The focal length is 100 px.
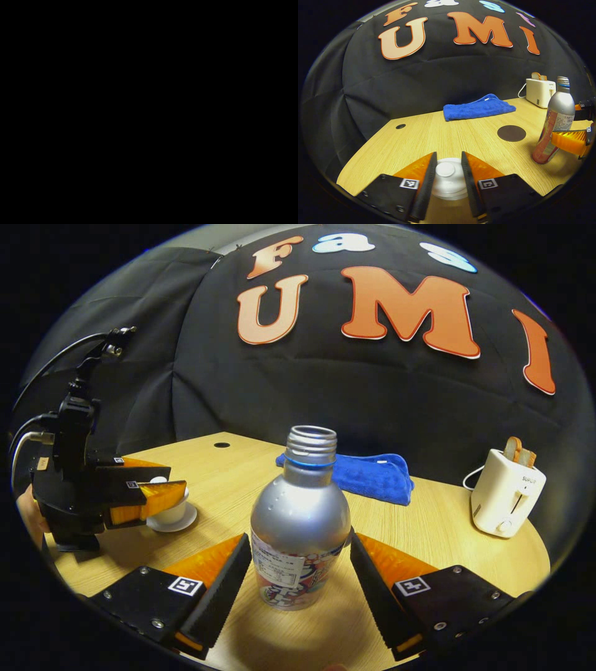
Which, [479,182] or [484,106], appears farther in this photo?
[484,106]

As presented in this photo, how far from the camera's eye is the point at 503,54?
408mm

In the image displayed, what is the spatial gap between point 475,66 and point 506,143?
44.7cm

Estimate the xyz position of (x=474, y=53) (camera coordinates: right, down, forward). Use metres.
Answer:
(0.143, -0.352, 0.423)

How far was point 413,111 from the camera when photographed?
0.578m

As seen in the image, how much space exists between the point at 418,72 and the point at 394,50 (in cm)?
21.9

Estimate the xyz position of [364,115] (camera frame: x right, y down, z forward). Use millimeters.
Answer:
(-552, 23, 496)

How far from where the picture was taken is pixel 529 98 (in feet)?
1.498

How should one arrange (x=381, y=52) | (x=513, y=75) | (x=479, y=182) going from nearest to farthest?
(x=479, y=182), (x=381, y=52), (x=513, y=75)

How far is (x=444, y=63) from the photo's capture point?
1.497 feet

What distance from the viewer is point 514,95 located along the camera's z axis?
547mm

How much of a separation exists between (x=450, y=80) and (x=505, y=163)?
48.0cm

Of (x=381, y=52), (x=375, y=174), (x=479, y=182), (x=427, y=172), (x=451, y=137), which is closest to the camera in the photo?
(x=479, y=182)

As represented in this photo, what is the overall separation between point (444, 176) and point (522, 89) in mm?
708

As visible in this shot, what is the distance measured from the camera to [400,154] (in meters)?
0.254

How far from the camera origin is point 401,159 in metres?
0.233

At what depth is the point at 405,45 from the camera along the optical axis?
0.384 meters

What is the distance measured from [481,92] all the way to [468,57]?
236 mm

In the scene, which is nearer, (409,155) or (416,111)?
(409,155)

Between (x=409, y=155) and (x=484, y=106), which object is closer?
(x=409, y=155)

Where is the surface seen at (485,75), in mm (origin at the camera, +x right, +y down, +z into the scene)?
(213, -232, 492)

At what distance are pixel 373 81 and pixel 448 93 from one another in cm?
46.3

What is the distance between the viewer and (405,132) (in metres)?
0.402
